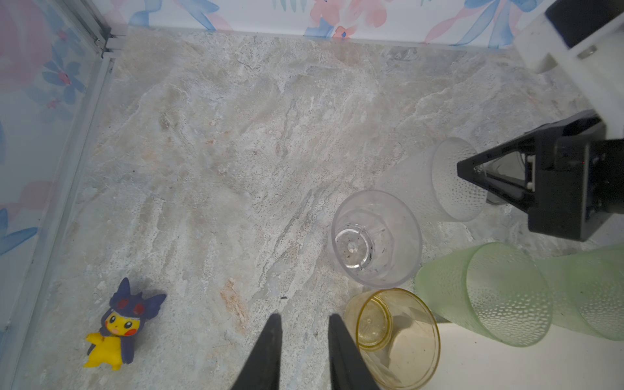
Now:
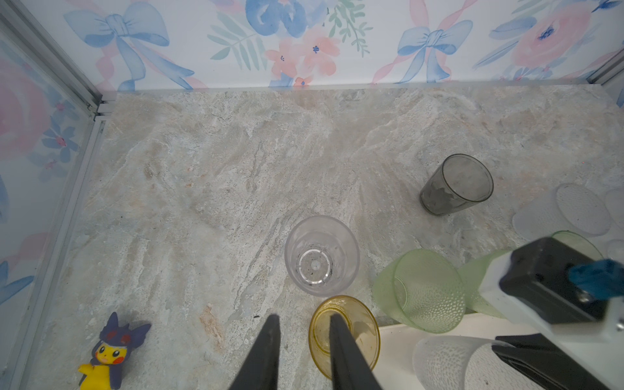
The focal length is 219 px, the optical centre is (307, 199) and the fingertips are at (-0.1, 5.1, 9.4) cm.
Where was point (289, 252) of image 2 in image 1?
[331, 230]
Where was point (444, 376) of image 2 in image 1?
out of view
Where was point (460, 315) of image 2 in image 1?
[542, 327]
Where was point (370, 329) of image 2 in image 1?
[421, 327]
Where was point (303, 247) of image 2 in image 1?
[340, 225]
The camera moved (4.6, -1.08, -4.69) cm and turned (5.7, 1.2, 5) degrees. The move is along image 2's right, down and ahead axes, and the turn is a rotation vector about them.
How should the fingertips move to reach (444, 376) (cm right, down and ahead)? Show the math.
In image 1: out of view, so can't triangulate
Estimated depth ≈ 19.9 cm
Right of the camera ≈ 12.5 cm
Down from the camera ≈ 15.1 cm
From the fingertips = (right, down, depth) - fingertips = (12.5, 15.1, 19.9) - (-0.1, 5.1, 9.4) = (12.6, 10.0, 10.5) cm
Would closing now pinch that exact spot? no
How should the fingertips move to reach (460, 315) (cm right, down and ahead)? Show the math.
In image 1: (542, 327)
Lens distortion: small
Corrected for the turn = (542, 327) rotated by (-5.7, -1.2, -5) degrees = (558, 332)
Disparity in x = 558 - 460 = 98 px
Pixels from centre = 558 - 307 = 251 px
Depth = (focal length · move right - pixels from centre · move ahead) / disparity = (219 · 4.6 - 251 · (-4.69)) / 98 = (1007.4 - (-1177.19)) / 98 = 2184.59 / 98 = 22.3 cm
Right of the camera ≈ 15.6 cm
Down from the camera ≈ 11.1 cm
From the fingertips = (right, down, depth) - fingertips = (15.6, 11.1, 22.3) - (-0.1, 5.1, 9.4) = (15.7, 6.0, 12.9) cm
Would closing now pinch that exact spot? no
